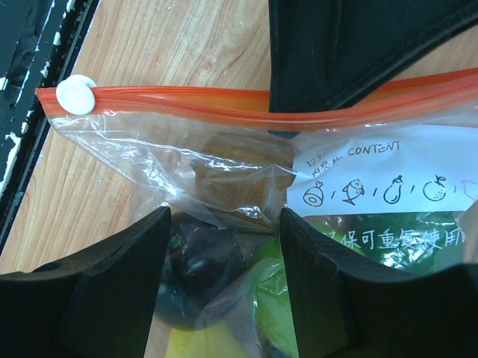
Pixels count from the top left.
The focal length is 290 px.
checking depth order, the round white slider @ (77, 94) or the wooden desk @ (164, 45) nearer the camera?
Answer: round white slider
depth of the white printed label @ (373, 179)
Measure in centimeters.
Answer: 13.6
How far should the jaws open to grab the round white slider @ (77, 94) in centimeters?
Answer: 1.6
